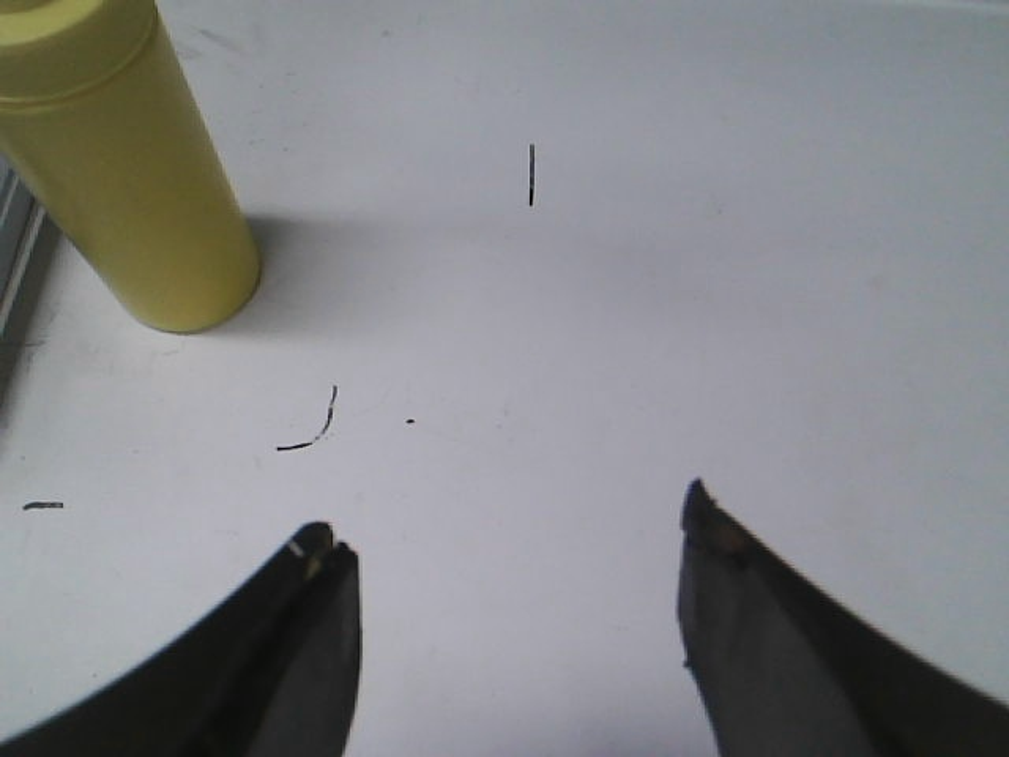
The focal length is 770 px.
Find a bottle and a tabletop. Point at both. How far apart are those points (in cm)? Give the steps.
Bottle: at (119, 158), depth ~ 24.6 cm
Tabletop: at (532, 175), depth ~ 40.0 cm
Gap across the image ~ 14.0 cm
Depth gap = 40.0 - 24.6 = 15.4 cm
Straight-line distance = sqrt(gap across the image**2 + depth gap**2) = sqrt(14.0**2 + 15.4**2) = 20.8 cm
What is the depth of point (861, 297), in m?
0.379
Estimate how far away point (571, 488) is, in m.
0.329
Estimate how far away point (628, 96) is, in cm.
42.6
